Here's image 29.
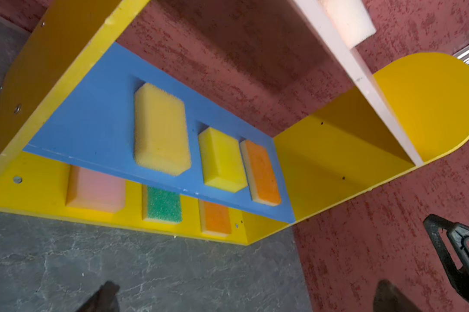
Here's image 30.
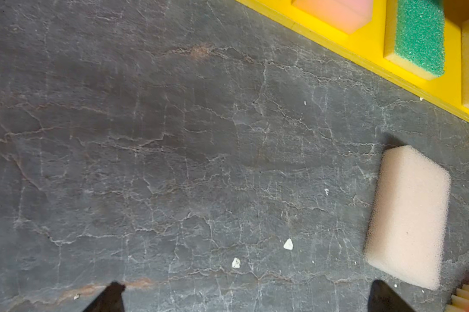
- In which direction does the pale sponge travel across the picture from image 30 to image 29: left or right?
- left
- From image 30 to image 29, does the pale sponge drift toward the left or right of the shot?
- left
